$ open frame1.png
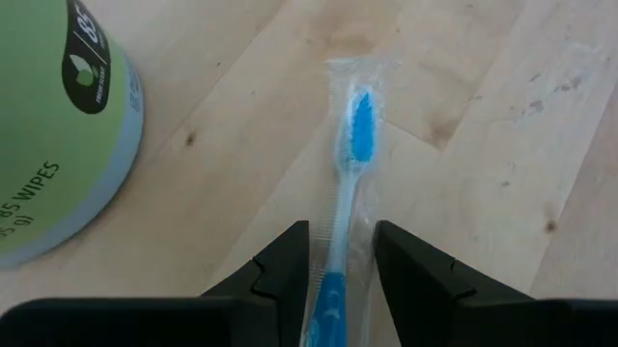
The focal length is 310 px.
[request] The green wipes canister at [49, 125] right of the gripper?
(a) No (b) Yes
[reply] (a)
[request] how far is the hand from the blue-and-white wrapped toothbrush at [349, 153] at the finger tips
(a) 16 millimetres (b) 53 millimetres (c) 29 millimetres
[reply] (c)
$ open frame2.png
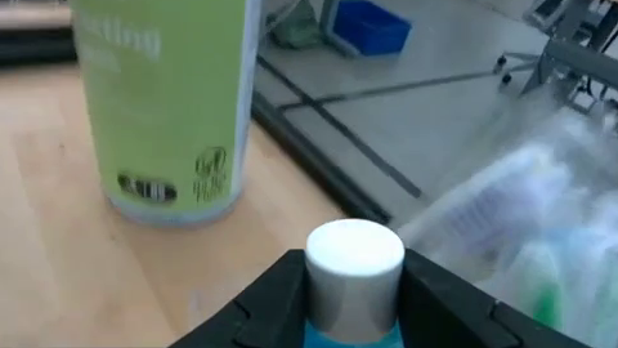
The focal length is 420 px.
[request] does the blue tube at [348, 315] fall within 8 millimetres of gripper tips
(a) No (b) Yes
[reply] (a)
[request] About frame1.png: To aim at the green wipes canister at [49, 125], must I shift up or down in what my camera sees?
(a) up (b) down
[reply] (a)
